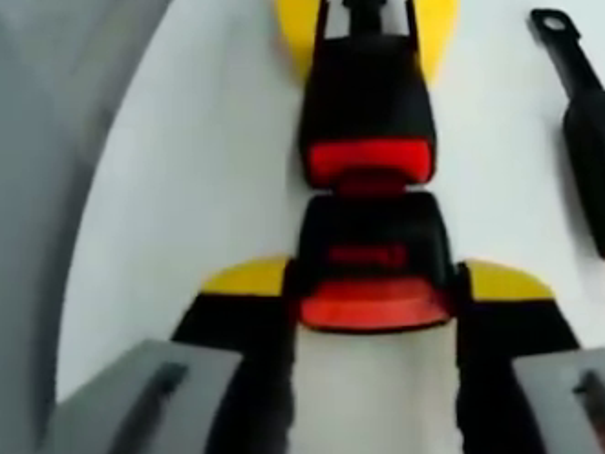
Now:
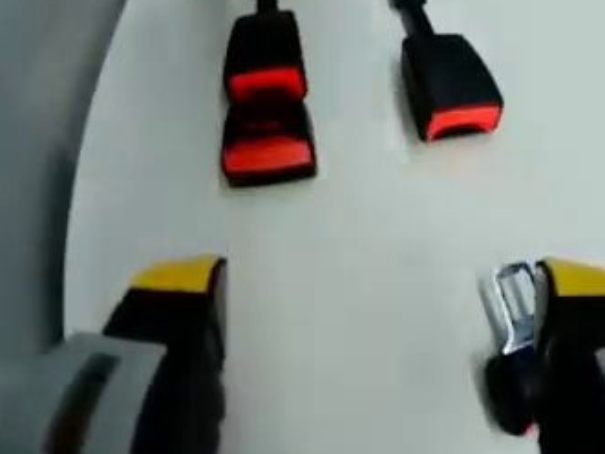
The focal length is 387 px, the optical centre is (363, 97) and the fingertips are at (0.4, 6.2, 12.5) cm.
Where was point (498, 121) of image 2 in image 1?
out of view
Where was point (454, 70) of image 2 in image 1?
out of view
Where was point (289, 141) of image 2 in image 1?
[408, 287]
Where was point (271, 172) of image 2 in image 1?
[378, 327]
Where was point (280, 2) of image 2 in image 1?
[385, 24]
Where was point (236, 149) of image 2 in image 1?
[323, 293]
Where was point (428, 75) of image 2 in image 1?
out of view
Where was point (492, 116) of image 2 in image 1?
out of view
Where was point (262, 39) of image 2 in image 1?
[359, 88]
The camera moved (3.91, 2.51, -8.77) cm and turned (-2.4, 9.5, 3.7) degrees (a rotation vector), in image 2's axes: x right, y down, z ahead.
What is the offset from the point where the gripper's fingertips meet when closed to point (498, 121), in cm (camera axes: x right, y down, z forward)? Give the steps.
In image 1: out of view, so can't triangulate
Depth ≈ 22.1 cm
Right of the camera ≈ 8.0 cm
Down from the camera ≈ 1.4 cm
Offset = (right, down, depth) - fingertips = (8.0, 1.4, 22.1) - (0.4, 6.2, 12.5) = (7.6, -4.8, 9.6) cm
Would closing now pinch that exact spot? no
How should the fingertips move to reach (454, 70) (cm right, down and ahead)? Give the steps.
In image 1: out of view, so can't triangulate
Depth ≈ 22.4 cm
Right of the camera = (x - centre x) × depth / focal length = (454 - 363) × 22.4 / 387 = 5.3 cm
Down from the camera = (y - centre y) × depth / focal length = (70 - 97) × 22.4 / 387 = -1.6 cm
Offset = (right, down, depth) - fingertips = (5.3, -1.6, 22.4) - (0.4, 6.2, 12.5) = (4.9, -7.8, 9.9) cm
Would closing now pinch that exact spot? no
